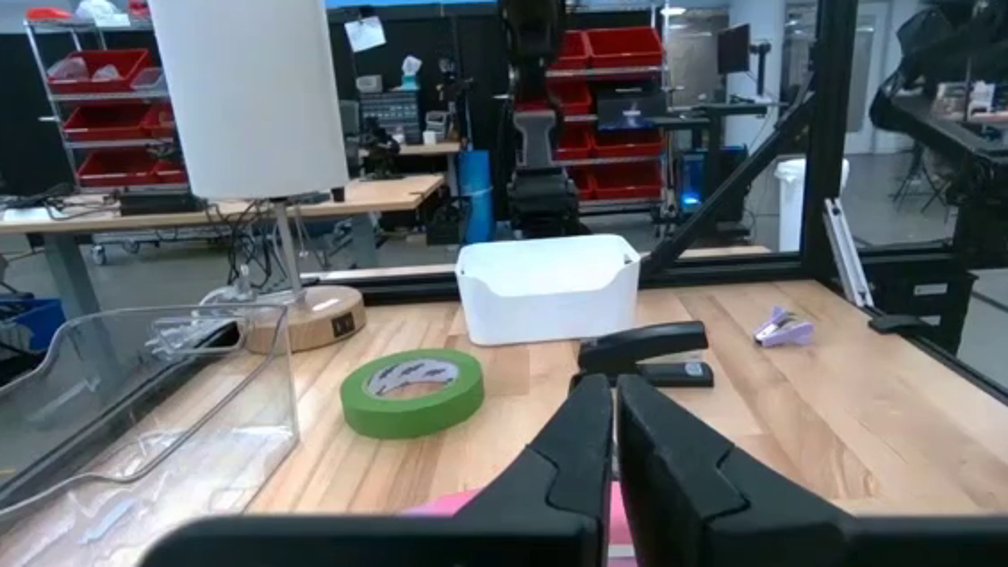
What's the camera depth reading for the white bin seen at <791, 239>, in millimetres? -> 848 millimetres
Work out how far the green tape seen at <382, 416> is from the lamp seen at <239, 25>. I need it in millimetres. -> 381 millimetres
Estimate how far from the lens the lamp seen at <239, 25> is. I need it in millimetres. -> 521 millimetres
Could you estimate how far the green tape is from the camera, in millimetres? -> 450 millimetres
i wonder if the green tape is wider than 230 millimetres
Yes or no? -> no
